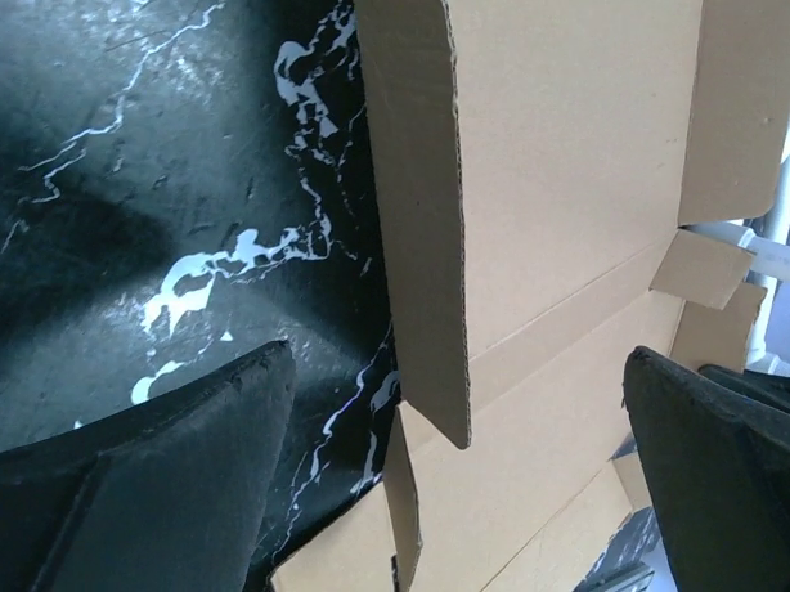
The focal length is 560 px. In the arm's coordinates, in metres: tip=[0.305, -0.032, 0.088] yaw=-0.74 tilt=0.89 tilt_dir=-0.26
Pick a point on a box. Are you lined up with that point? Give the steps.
Box: at (579, 95)
Where the gripper would land if lowered straight down: (305, 270)
Gap right in the image ≈ 0.152 m
Gap up in the image ≈ 0.040 m
Image right, in the arm's axes = (cos(yaw), sin(yaw)) = (cos(-0.74), sin(-0.74)) = (0.738, -0.674)
Image up, in the arm's axes = (-sin(yaw), cos(yaw)) = (0.674, 0.738)
Move = gap right × image right + gap up × image up = 0.152 × (0.738, -0.674) + 0.040 × (0.674, 0.738) = (0.139, -0.073) m
Goal = tip + move = (0.305, -0.032) + (0.139, -0.073) = (0.444, -0.105) m
Distance to move = √(0.139² + (-0.073)²) = 0.157 m
Lined up (within 0.02 m)? 0.157 ≥ 0.02, so no
